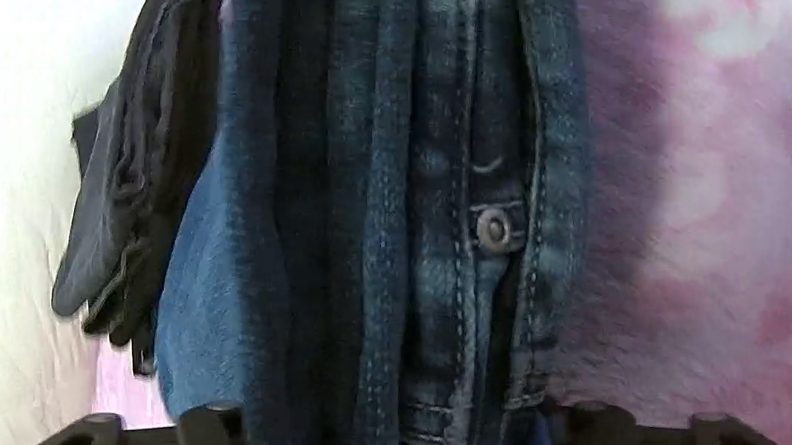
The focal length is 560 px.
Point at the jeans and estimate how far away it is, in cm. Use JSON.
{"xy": [376, 254], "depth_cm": 10.0}
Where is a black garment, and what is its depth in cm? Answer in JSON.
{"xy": [144, 143], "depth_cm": 37.2}
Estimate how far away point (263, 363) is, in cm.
9.2
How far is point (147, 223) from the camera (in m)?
0.34
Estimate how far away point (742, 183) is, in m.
0.12
